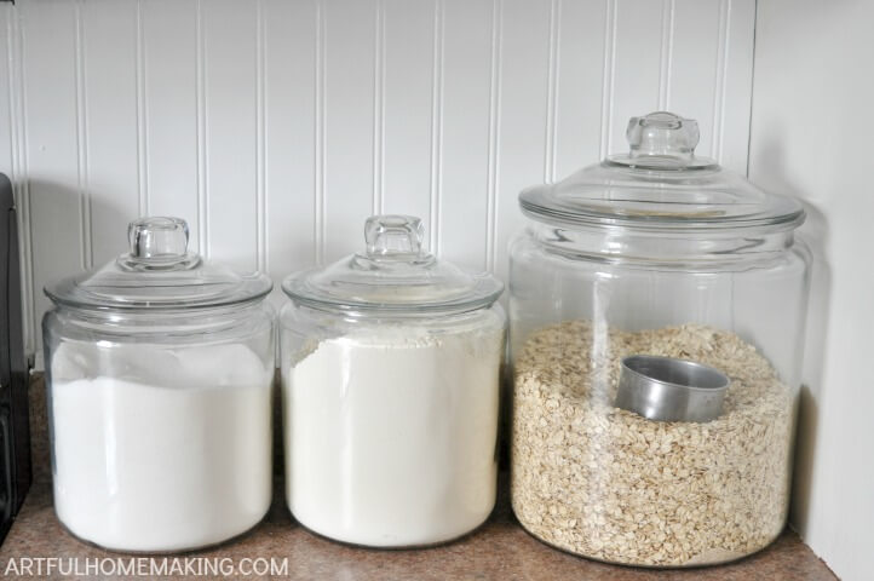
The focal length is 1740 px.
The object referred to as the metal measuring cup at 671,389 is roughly 8 centimetres long.
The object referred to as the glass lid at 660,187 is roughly 22 centimetres long.
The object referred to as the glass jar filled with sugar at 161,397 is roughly 25 centimetres long.
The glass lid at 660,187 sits 134 centimetres from the camera.
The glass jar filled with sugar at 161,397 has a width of 17 centimetres.
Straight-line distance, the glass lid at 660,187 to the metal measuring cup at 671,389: 16 centimetres.
